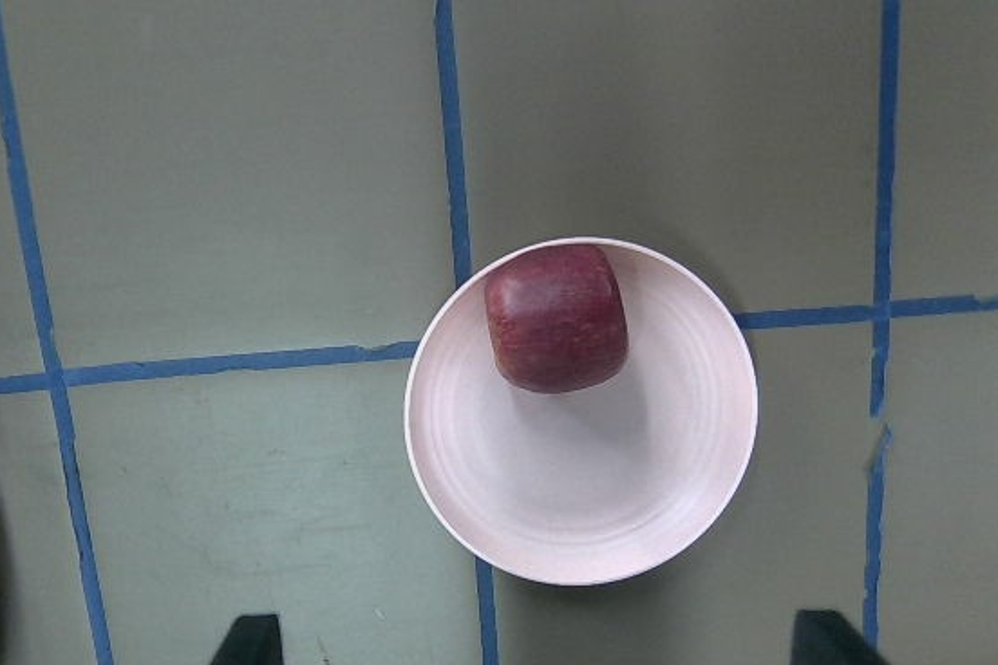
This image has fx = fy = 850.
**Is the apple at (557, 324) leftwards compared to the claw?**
No.

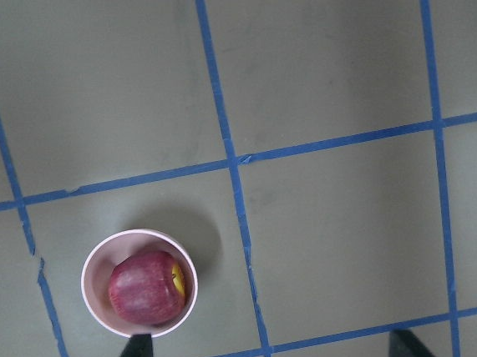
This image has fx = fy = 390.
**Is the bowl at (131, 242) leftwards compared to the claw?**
Yes.

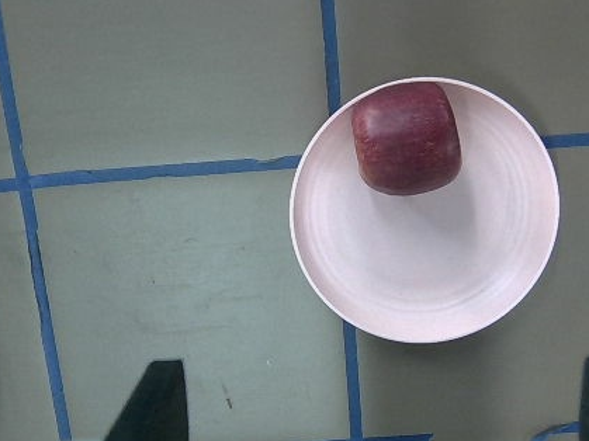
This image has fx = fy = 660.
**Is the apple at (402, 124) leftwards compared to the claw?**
No.

